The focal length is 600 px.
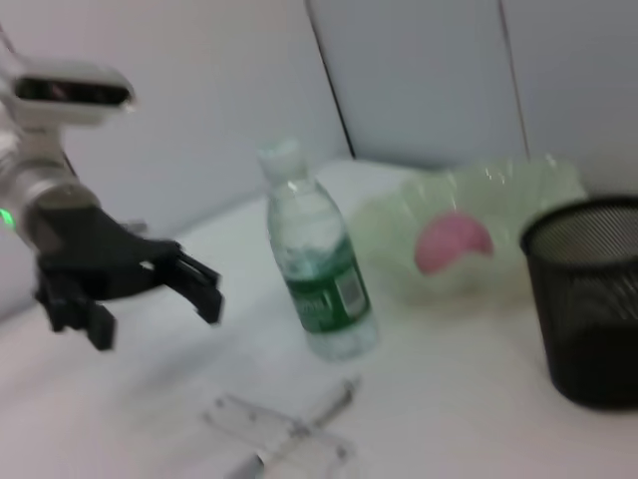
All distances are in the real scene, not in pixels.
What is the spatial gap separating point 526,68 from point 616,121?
0.104 meters

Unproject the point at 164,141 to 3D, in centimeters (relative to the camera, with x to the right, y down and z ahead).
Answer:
(-22.4, -13.9, 84.3)

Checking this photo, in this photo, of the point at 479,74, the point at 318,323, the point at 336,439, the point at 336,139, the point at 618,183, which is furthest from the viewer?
the point at 336,139

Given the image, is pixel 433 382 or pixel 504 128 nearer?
pixel 433 382

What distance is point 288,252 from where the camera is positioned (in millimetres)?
438

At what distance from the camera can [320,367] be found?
475mm

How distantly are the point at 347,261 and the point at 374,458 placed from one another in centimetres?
13.9

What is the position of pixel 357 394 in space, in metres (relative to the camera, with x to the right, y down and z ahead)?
(0.023, 0.110, 0.432)

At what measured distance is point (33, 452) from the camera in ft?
1.621

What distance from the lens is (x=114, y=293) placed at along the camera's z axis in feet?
1.378

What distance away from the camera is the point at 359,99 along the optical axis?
89.1 centimetres

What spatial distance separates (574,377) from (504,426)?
1.97 inches

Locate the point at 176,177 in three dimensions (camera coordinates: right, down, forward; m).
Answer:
(-0.212, -0.091, 0.864)

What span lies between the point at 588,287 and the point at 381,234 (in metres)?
0.289

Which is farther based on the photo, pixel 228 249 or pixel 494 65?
pixel 228 249

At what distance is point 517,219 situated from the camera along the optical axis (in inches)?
22.91

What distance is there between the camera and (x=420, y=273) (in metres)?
0.538

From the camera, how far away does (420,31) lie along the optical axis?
704mm

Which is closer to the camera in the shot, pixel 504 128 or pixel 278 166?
pixel 278 166

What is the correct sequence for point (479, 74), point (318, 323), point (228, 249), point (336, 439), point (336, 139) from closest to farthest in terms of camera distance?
point (336, 439), point (318, 323), point (479, 74), point (228, 249), point (336, 139)

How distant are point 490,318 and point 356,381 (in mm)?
115

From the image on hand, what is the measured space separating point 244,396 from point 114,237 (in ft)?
0.516

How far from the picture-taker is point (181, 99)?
83.9 cm
